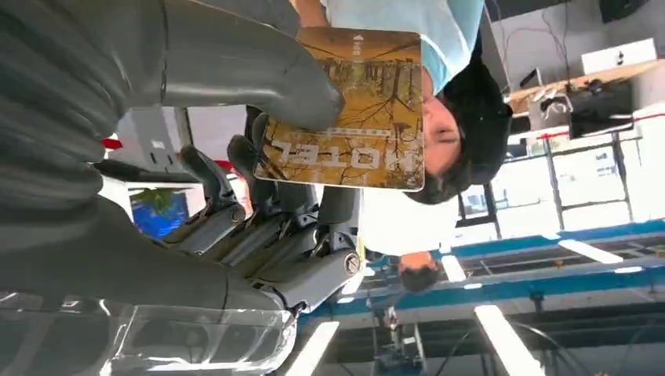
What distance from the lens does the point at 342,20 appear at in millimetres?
714

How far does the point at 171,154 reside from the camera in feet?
4.17
